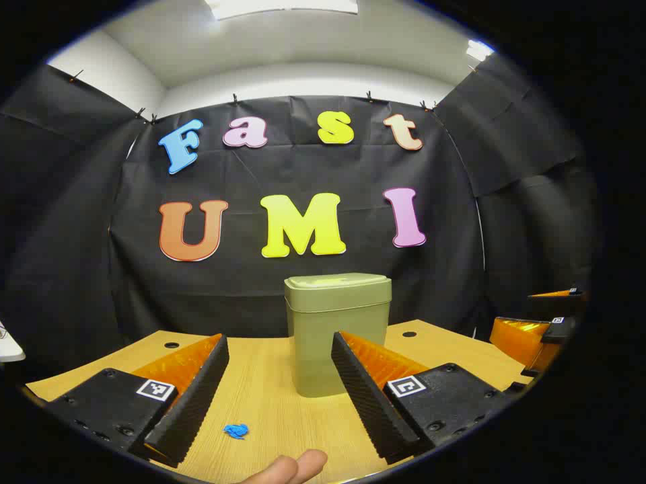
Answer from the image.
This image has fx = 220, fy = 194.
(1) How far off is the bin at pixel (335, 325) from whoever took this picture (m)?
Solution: 0.312m
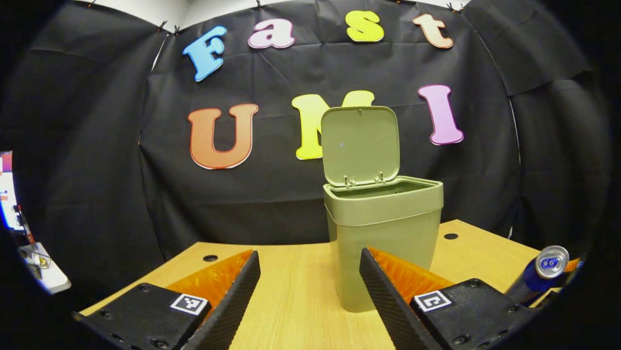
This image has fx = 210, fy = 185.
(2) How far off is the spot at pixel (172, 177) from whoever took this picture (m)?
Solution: 0.685m
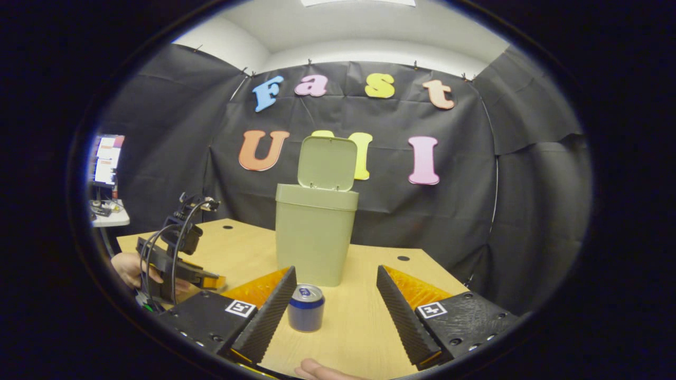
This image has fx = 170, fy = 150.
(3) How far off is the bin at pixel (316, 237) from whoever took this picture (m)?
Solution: 0.385m
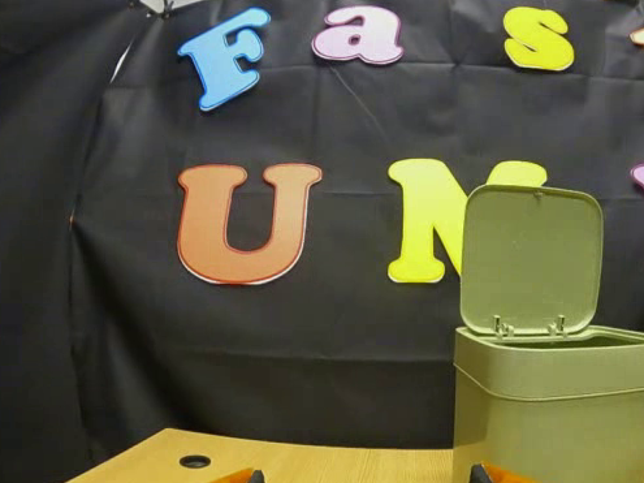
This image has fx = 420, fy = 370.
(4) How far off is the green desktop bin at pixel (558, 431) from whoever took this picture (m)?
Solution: 0.235m
